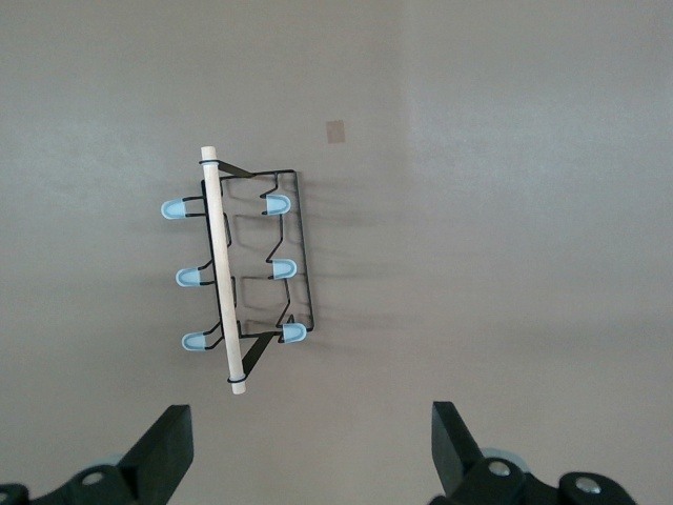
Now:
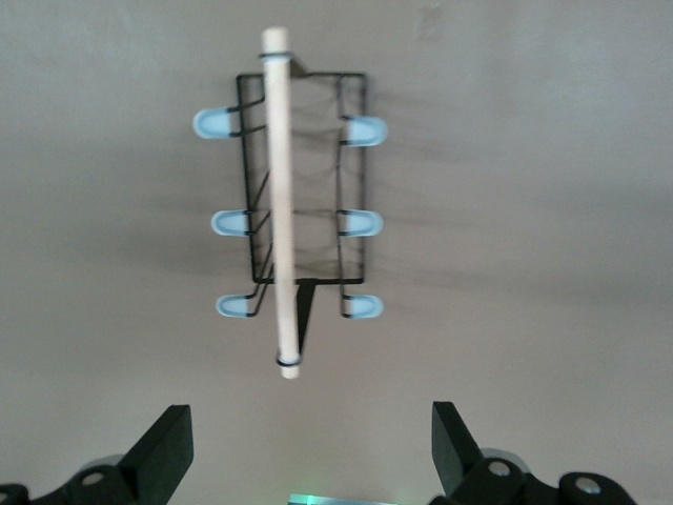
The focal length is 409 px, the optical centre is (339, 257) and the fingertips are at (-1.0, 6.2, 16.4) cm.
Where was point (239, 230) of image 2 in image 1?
[196, 282]
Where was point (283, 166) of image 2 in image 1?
[218, 230]
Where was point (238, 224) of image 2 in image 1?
[195, 277]
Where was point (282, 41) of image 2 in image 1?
[213, 152]
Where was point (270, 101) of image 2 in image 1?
[207, 189]
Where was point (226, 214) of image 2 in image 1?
[186, 270]
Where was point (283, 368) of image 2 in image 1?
[232, 385]
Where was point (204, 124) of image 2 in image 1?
[168, 210]
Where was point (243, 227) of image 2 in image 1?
[199, 279]
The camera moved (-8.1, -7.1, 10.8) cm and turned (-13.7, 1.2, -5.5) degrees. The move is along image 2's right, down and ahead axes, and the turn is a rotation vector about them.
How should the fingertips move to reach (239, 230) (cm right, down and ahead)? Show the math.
Same point in image 1: (196, 282)
Lens distortion: small
Without the rotation = (196, 282) rotated by (13.7, -1.2, 5.5) degrees = (187, 169)
Shift in y = 169 − 230 = -61 px
Pixels from centre = 169 − 257 = -88 px
Depth = (focal length × move down − pixels from centre × move ahead) ÷ shift = (409 × (-7.1) − (-88) × 10.8) ÷ (-61) = (-2903.9 − (-950.4)) ÷ (-61) = -1953.5 ÷ (-61) = 32.0 cm
Right of the camera = (x − centre x) × depth ÷ focal length = (239 − 339) × 32.0 ÷ 409 = -7.8 cm
Down from the camera = (y − centre y) × depth ÷ focal length = (230 − 257) × 32.0 ÷ 409 = -2.1 cm
From the fingertips = (right, down, depth) − fingertips = (-7.8, -2.1, 32.0) − (-1.0, 6.2, 16.4) = (-6.8, -8.3, 15.6) cm
If I closed now, would that point be between the fingertips? no
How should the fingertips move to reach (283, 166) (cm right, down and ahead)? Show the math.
Same point in image 1: (218, 230)
Lens distortion: small
Without the rotation = (218, 230) rotated by (13.7, -1.2, 5.5) degrees = (211, 115)
Shift in x = 211 − 283 = -72 px
Pixels from centre = 211 − 339 = -128 px
Depth = (focal length × move right − pixels from centre × move ahead) ÷ shift = (409 × (-8.1) − (-128) × 10.8) ÷ (-72) = (-3312.9 − (-1382.4)) ÷ (-72) = -1930.5 ÷ (-72) = 26.8 cm
Right of the camera = (x − centre x) × depth ÷ focal length = (283 − 339) × 26.8 ÷ 409 = -3.7 cm
Down from the camera = (y − centre y) × depth ÷ focal length = (166 − 257) × 26.8 ÷ 409 = -6.0 cm
From the fingertips = (right, down, depth) − fingertips = (-3.7, -6.0, 26.8) − (-1.0, 6.2, 16.4) = (-2.7, -12.2, 10.4) cm
If I closed now, would that point be between the fingertips? no
